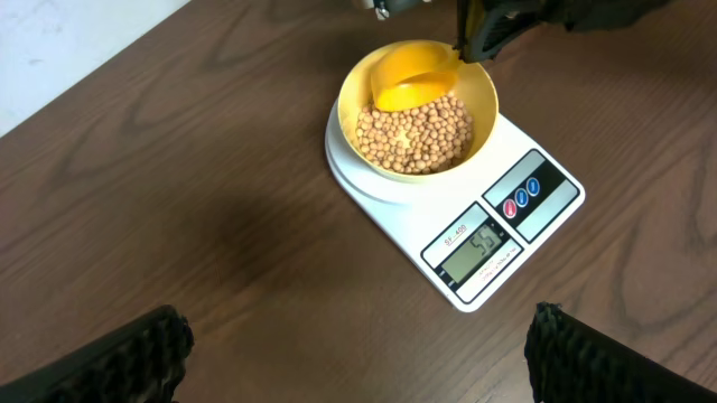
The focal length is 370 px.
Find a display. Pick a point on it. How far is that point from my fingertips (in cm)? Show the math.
Where the fingertips would meet: pixel (357, 330), depth ~ 9.5 cm
Display: pixel (484, 242), depth ~ 29.9 cm
Ahead = object depth - fingertip depth = 29.9 - 9.5 = 20.4 cm
Right of the fingertips ~ 10.2 cm
Down from the fingertips ~ -0.1 cm
Straight-line distance = sqrt(ahead**2 + right**2 + down**2) = sqrt(20.4**2 + 10.2**2 + (-0.1)**2) = 22.8 cm
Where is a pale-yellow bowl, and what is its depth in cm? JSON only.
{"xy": [474, 88], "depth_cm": 29.0}
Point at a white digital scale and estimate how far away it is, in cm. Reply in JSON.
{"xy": [468, 224], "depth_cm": 30.1}
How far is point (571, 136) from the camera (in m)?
0.343
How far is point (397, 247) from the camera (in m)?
0.320
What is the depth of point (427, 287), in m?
0.306
